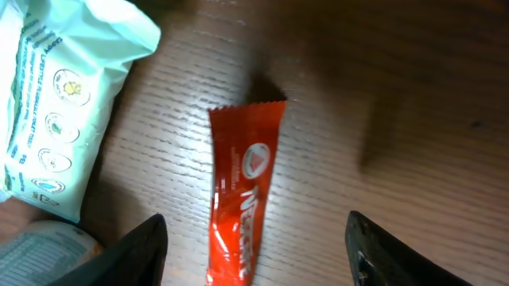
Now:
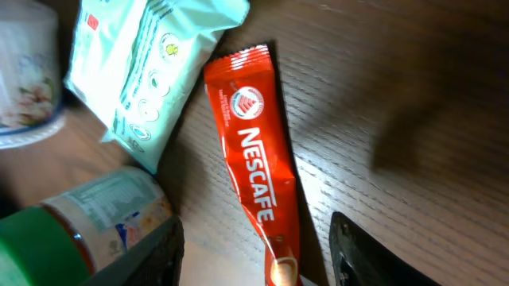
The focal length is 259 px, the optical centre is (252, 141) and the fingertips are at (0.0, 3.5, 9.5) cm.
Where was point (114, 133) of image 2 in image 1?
[8, 190]
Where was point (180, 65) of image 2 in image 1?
[88, 105]
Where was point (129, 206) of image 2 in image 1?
[52, 274]
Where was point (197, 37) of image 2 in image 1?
[104, 71]
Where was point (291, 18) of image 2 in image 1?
[208, 36]
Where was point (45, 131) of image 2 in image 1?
out of view
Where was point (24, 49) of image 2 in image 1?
out of view
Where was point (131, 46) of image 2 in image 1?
[11, 87]
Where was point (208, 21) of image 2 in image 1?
[114, 50]
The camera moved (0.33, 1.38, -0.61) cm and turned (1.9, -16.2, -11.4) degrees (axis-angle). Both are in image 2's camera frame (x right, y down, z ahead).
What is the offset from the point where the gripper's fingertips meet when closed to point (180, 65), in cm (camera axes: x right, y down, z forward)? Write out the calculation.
In image 1: (88, 105)
Lens distortion: small
Corrected for the turn = (88, 105) rotated by (-1.9, 16.2, 11.4) degrees = (185, 96)
Parallax in y = 96 - 65 = 31 px
Pixels from centre = 96 - 141 = -45 px
Depth = (focal length * move down - pixels from centre * move ahead) / parallax = (259 * 1.38 - (-45) * (-0.61)) / 31 = (357.42 - 27.45) / 31 = 329.97 / 31 = 10.6 cm
Right of the camera = (x - centre x) * depth / focal length = (180 - 252) * 10.6 / 259 = -2.9 cm
Down from the camera = (y - centre y) * depth / focal length = (65 - 141) * 10.6 / 259 = -3.1 cm
From the fingertips = (right, down, depth) - fingertips = (-2.9, -3.1, 10.6) - (0.0, 3.5, 9.5) = (-2.9, -6.6, 1.1) cm
Between the fingers? no
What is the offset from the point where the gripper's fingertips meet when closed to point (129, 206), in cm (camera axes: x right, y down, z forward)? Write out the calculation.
In image 1: (52, 274)
Lens distortion: small
Corrected for the turn = (52, 274) rotated by (-1.9, 16.2, 11.4) degrees = (130, 233)
Parallax in y = 233 - 206 = 27 px
Pixels from centre = 233 - 141 = 92 px
Depth = (focal length * move down - pixels from centre * move ahead) / parallax = (259 * 1.38 - 92 * (-0.61)) / 27 = (357.42 - (-56.12)) / 27 = 413.54 / 27 = 15.3 cm
Right of the camera = (x - centre x) * depth / focal length = (129 - 252) * 15.3 / 259 = -7.3 cm
Down from the camera = (y - centre y) * depth / focal length = (206 - 141) * 15.3 / 259 = 3.8 cm
From the fingertips = (right, down, depth) - fingertips = (-7.3, 3.8, 15.3) - (0.0, 3.5, 9.5) = (-7.3, 0.3, 5.8) cm
Between the fingers? no
